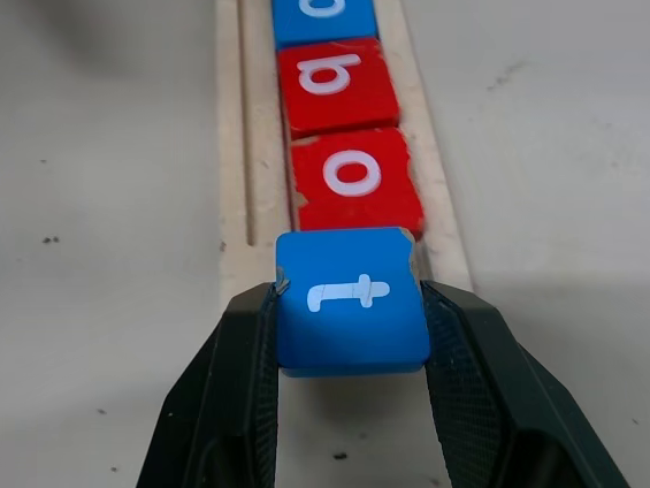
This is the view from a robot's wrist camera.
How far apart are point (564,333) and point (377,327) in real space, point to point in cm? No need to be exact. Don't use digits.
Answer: Five centimetres.
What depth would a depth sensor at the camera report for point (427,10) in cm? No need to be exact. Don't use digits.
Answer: Sixteen centimetres.
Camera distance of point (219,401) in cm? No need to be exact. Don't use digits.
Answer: Six centimetres.
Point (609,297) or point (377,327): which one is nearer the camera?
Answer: Point (377,327).
